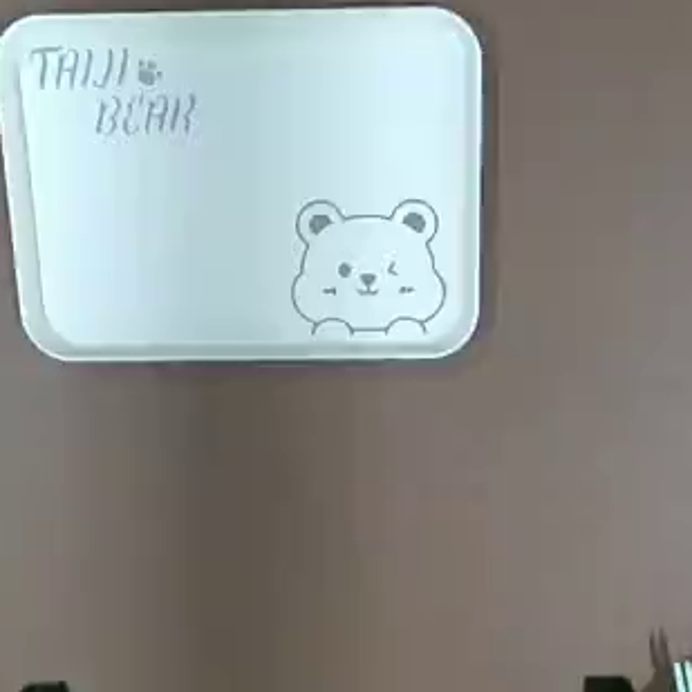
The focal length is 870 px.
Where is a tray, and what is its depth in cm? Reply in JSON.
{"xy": [242, 184], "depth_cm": 56.5}
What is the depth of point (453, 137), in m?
0.55
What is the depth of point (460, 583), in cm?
63.1
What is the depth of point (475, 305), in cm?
58.0
